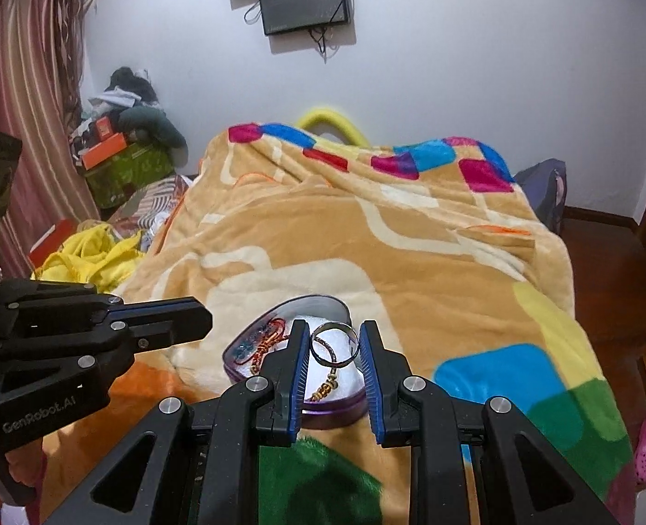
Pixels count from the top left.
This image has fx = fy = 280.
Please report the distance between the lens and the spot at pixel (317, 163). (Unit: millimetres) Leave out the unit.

563

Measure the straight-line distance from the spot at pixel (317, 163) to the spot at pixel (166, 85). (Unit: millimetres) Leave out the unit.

1438

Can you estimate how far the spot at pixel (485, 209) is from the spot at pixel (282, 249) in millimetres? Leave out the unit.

392

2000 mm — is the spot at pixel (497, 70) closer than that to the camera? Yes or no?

Yes.

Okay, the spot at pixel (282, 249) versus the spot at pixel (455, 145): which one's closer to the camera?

spot at pixel (282, 249)

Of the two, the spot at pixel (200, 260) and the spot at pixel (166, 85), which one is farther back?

spot at pixel (166, 85)

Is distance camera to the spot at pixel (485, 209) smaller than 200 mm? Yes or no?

No.

